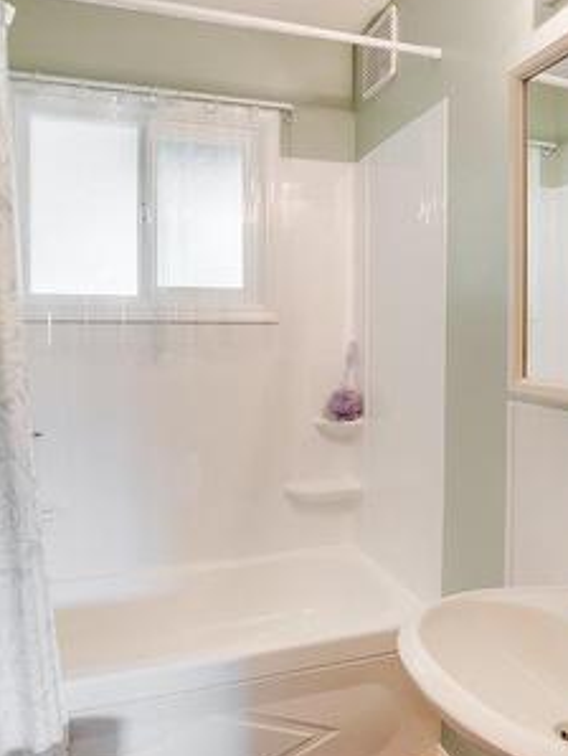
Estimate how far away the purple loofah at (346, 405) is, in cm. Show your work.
Opposite edges: (324, 408), (363, 408)
Actual size ≈ 16.5 cm
Size in pixels = 363 - 324 = 39 px
Focal length ≈ 640 px
Distance = focal length · actual size / size in pixels = 640 · 16.5 / 39 = 270.8 cm
